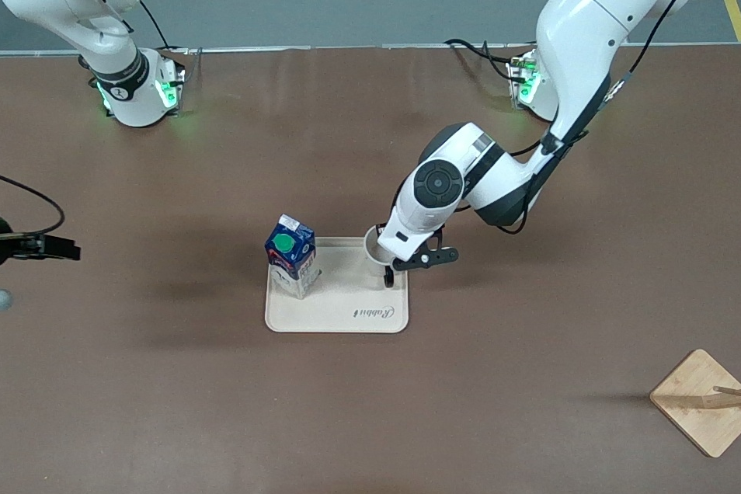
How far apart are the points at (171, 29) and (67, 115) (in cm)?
139.4
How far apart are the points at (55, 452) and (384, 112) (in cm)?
104.6
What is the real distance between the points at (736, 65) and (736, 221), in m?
0.46
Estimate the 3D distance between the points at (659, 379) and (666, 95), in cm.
73.4
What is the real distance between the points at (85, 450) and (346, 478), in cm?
52.0
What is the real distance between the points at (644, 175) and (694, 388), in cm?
50.0
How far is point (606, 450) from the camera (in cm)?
99.3
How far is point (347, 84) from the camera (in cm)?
130.7
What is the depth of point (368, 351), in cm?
107.2
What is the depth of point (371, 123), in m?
1.27
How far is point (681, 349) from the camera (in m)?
1.06
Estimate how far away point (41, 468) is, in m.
1.00
